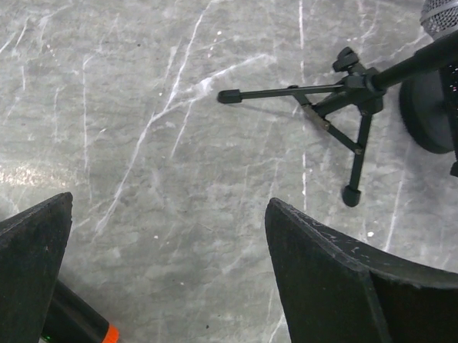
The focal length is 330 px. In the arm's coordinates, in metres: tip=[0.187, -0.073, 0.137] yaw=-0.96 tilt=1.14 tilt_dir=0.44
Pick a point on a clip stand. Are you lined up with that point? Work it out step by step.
Clip stand: at (353, 91)
Spot straight below the gripper: (117, 217)
Gap right in the picture ~ 0.186 m
Gap up in the picture ~ 0.112 m
Picture right, in the arm's axes = (cos(yaw), sin(yaw)) = (cos(-0.96), sin(-0.96)) = (0.574, -0.819)
Picture up, in the arm's axes = (-sin(yaw), cos(yaw)) = (0.819, 0.574)
Move = gap right * picture right + gap up * picture up = 0.186 * (0.574, -0.819) + 0.112 * (0.819, 0.574) = (0.198, -0.088) m
Target = tip + move = (0.187, -0.073) + (0.198, -0.088) = (0.385, -0.161) m
Distance to move = sqrt(0.198**2 + (-0.088)**2) = 0.217 m
Lined up (within 0.02 m)? 0.217 >= 0.02, so no
